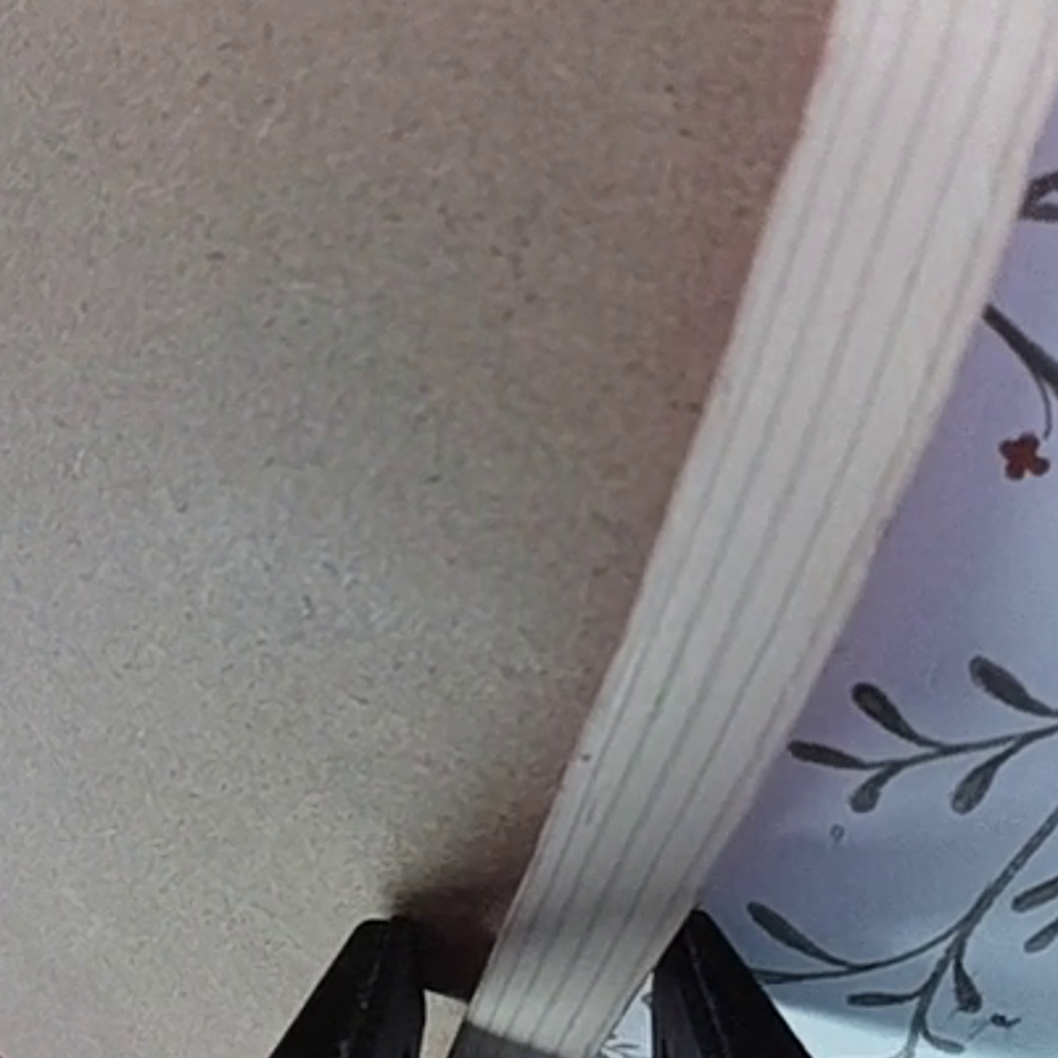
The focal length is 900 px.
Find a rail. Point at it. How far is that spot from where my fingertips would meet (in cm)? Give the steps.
Where the fingertips would meet: pixel (533, 954), depth ~ 9.3 cm
Rail: pixel (861, 370), depth ~ 6.2 cm
Ahead = object depth - fingertip depth = 6.2 - 9.3 = -3.1 cm
Right of the fingertips ~ 2.3 cm
Down from the fingertips ~ -6.1 cm
Distance = sqrt(ahead**2 + right**2 + down**2) = sqrt((-3.1)**2 + 2.3**2 + (-6.1)**2) = 7.2 cm
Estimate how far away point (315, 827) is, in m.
0.100
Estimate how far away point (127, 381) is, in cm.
9.2
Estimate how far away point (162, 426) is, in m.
0.092
